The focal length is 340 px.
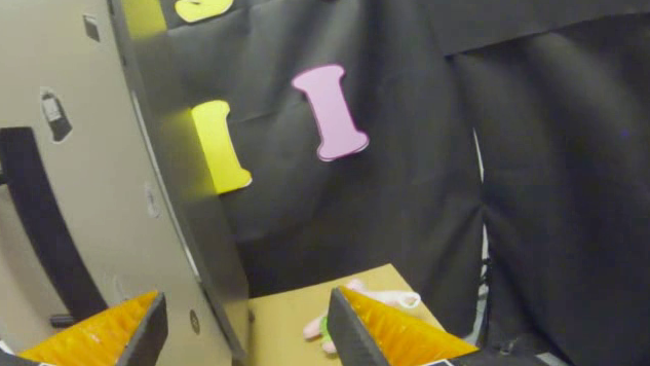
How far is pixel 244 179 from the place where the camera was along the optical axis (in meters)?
0.953

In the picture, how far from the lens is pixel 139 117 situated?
0.366 meters

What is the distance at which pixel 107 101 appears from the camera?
11.11 inches

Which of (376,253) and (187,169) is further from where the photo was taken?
(376,253)

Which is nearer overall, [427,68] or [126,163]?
[126,163]

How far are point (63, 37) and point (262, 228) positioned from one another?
2.685 ft

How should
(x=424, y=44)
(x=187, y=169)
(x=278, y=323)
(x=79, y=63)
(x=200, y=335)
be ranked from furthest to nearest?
(x=424, y=44), (x=278, y=323), (x=187, y=169), (x=200, y=335), (x=79, y=63)

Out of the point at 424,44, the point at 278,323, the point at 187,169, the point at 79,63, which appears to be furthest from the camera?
the point at 424,44

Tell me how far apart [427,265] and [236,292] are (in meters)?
0.689

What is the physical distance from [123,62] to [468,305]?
1319mm

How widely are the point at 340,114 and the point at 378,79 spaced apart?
18.5cm

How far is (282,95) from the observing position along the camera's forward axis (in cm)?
96.1

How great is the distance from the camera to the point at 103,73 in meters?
0.287

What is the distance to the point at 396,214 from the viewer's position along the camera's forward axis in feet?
3.287

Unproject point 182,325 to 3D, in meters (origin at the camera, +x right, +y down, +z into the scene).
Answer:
(-0.147, 0.183, 0.310)

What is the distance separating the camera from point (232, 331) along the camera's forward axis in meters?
0.436

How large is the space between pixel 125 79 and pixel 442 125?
0.898 m

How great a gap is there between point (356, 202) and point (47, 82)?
87.9cm

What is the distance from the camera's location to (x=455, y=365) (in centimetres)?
8.3

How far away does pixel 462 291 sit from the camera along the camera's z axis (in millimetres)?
1073

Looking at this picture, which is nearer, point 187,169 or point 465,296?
point 187,169

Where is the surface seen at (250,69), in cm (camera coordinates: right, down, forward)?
(-22.2, -40.4, 96.0)

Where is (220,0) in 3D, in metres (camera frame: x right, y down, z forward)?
(-0.319, -0.709, 0.927)
